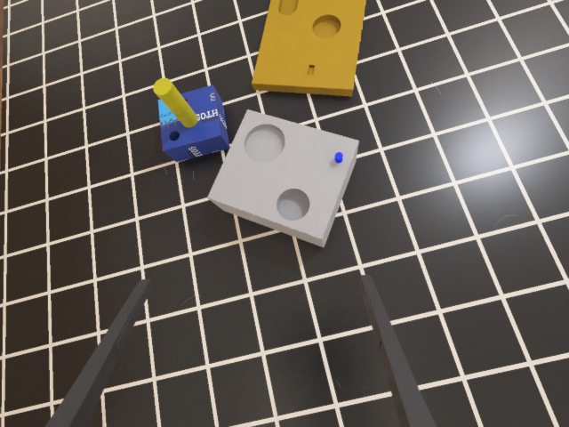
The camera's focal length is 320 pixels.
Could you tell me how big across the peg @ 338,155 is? 0.7 cm
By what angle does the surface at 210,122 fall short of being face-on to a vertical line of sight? 0 degrees
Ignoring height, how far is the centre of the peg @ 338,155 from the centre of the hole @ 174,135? 17.8 cm
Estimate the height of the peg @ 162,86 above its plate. 5.7 cm
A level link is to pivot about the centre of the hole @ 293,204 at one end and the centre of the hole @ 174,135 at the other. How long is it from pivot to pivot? 15.6 cm
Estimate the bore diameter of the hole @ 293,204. 3.0 cm
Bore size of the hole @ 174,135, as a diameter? 1.2 cm
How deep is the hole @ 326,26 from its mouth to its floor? 0.8 cm
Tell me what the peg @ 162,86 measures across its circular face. 1.8 cm
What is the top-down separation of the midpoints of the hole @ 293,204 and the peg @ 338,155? 5.8 cm
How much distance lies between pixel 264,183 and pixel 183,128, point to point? 12.0 cm
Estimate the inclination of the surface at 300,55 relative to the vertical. 90 degrees
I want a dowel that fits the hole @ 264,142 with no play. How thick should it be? 4.0 cm
